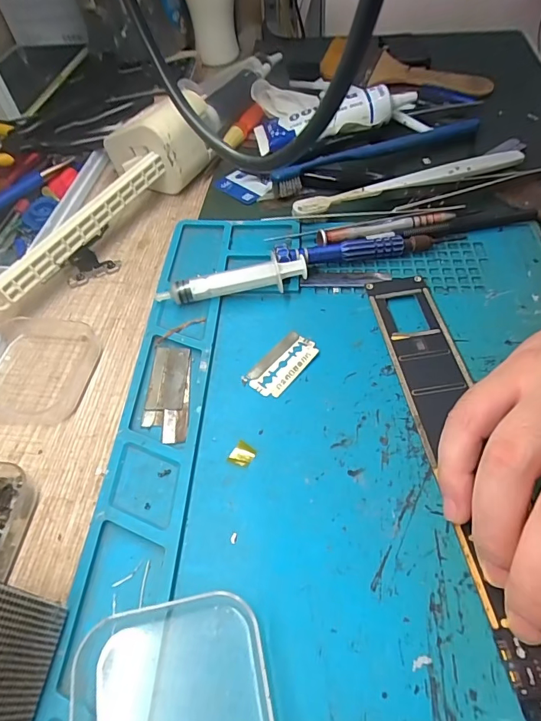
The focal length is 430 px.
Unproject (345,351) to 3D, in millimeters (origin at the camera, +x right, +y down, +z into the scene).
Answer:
(42, -5, 237)

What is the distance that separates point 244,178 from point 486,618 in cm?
31.8

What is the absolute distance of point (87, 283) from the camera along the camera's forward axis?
0.289 meters

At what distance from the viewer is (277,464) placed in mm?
202

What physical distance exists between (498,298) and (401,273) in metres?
0.058

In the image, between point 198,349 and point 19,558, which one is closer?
point 19,558

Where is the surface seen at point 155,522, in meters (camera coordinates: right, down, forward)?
(-0.050, 0.070, 0.187)

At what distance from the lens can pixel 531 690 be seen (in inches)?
5.79

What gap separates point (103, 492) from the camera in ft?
0.639

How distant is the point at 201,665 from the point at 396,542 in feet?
0.290

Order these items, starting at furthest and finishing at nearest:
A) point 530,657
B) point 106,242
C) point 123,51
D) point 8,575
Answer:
1. point 123,51
2. point 106,242
3. point 8,575
4. point 530,657

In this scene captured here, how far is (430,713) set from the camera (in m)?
0.146

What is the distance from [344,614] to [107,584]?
0.096 meters

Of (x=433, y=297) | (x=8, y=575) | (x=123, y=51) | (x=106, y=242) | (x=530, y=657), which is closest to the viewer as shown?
(x=530, y=657)

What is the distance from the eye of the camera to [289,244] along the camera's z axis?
29.1cm

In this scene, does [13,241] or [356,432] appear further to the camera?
[13,241]

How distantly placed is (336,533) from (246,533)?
0.039 m

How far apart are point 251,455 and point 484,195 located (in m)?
0.249

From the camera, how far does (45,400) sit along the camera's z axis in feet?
0.772

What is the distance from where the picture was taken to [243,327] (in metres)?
0.253

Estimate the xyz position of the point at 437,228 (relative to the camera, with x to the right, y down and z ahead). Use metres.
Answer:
(0.110, -0.087, 0.283)

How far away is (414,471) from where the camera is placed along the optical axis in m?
0.196

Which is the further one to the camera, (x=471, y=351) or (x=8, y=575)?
(x=471, y=351)
